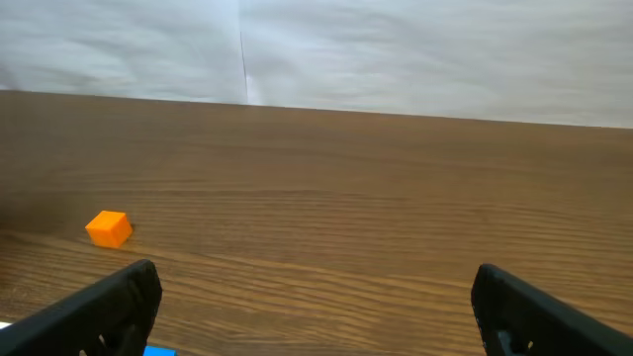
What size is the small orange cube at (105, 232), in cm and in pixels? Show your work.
Physical size ≈ 4.1 cm
Edges: (94, 244), (125, 214)
Size in the image = √((125 - 94)² + (244 - 214)²) = 43 px
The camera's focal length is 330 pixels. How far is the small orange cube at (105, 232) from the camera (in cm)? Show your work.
Depth = focal length · physical size / size in the image = 330 · 4.1 / 43 = 31.5 cm
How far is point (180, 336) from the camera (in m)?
0.25
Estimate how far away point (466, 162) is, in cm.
47.2
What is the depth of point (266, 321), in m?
0.26
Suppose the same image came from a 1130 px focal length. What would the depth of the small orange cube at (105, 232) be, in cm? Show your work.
Depth = focal length · physical size / size in the image = 1130 · 4.1 / 43 = 107.7 cm
